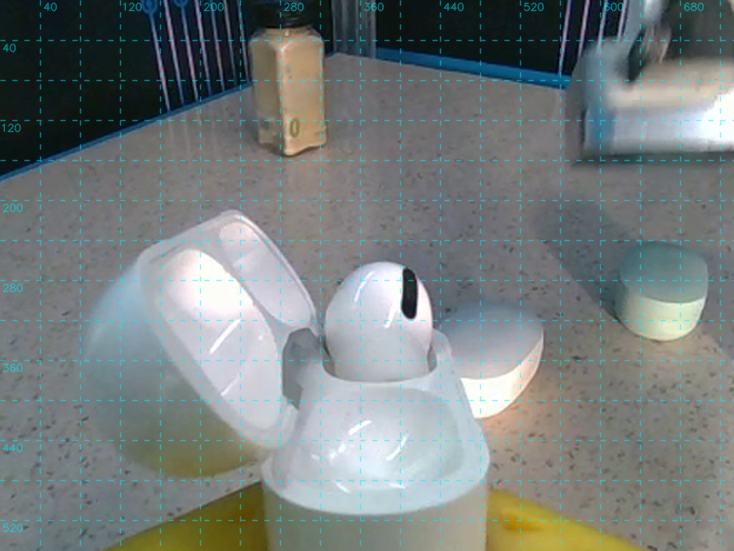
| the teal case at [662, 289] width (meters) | 0.04 |
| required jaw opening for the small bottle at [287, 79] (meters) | 0.05 |
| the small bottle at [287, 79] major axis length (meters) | 0.11 |
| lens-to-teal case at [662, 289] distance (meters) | 0.32 |
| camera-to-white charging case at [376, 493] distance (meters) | 0.06 |
